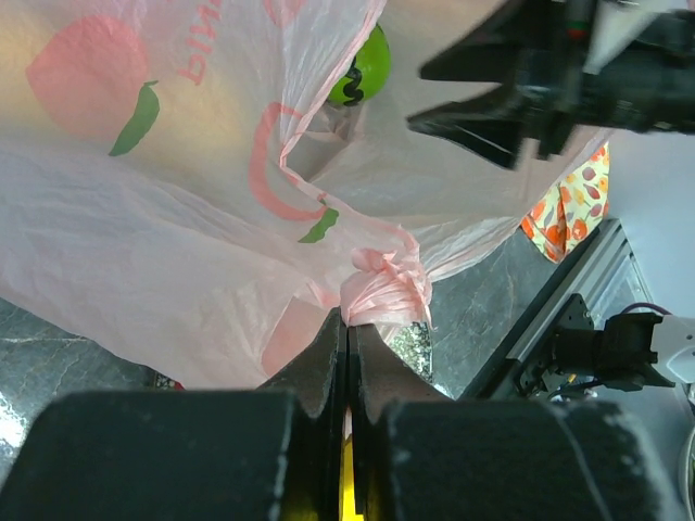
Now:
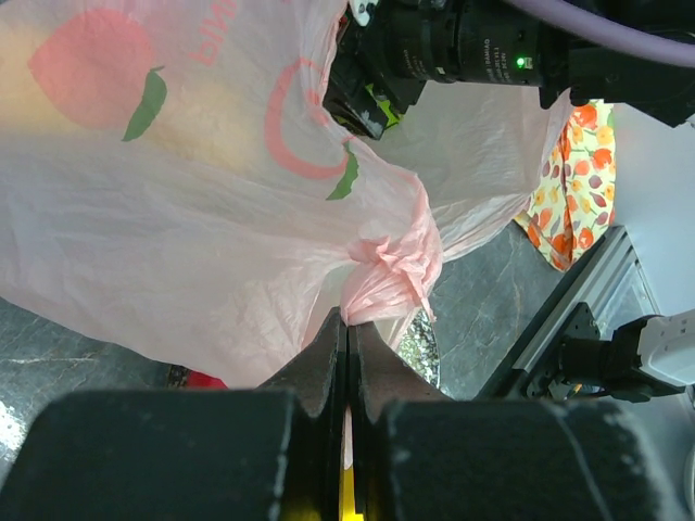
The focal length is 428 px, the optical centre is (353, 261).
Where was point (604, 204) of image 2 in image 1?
[598, 196]
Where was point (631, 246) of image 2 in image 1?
[625, 240]
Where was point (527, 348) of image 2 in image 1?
[520, 339]
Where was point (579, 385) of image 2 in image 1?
[573, 376]
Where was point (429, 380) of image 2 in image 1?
[421, 367]
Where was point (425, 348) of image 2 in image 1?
[417, 335]
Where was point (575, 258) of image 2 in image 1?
[568, 250]
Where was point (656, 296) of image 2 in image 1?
[650, 289]
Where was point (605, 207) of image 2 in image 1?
[599, 199]
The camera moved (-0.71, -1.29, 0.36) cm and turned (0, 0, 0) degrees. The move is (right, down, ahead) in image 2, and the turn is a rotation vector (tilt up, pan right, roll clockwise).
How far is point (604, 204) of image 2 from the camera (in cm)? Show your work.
In image 1: (598, 196)
Lens distortion: small
Without the rotation = (598, 196) rotated by (0, 0, 0) degrees = (598, 196)
Disparity in y = 196 - 204 = -8 px, too small to triangulate
Estimated depth: about 65.3 cm
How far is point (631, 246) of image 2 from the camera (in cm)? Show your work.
In image 1: (625, 240)
Lens distortion: small
Without the rotation = (625, 240) rotated by (0, 0, 0) degrees = (625, 240)
Disparity in x = 625 - 631 = -6 px, too small to triangulate
Estimated depth: about 76.2 cm
